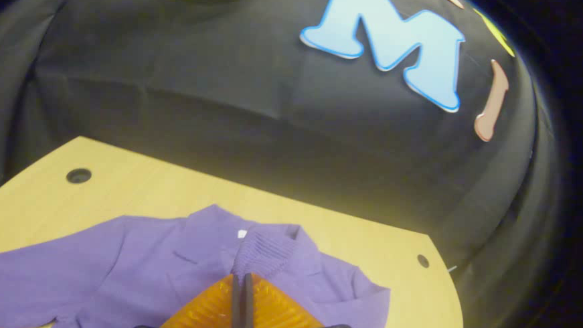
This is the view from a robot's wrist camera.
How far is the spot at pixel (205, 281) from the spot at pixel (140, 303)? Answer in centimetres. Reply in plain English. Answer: From the spot at pixel (205, 281) to the spot at pixel (140, 303) it is 8.7 centimetres.
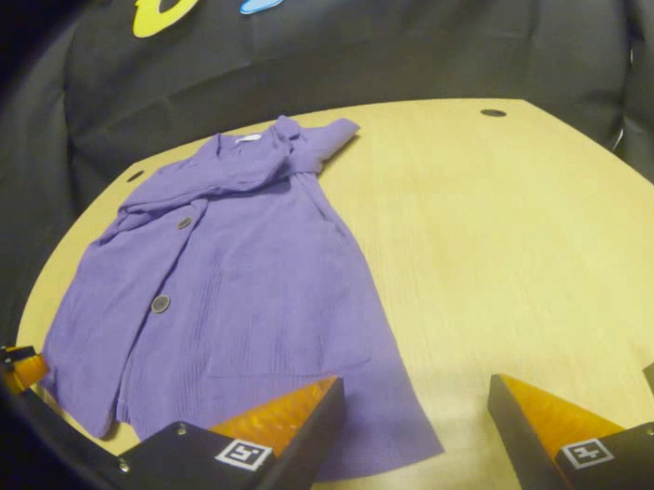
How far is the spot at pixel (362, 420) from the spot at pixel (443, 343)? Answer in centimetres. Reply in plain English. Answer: From the spot at pixel (362, 420) to the spot at pixel (443, 343) it is 7.0 centimetres.
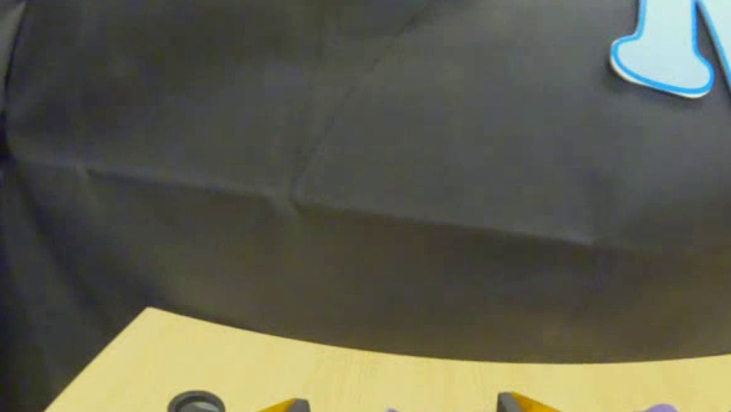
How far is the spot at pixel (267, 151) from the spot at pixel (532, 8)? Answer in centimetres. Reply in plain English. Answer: From the spot at pixel (267, 151) to the spot at pixel (532, 8) it is 32.6 centimetres.
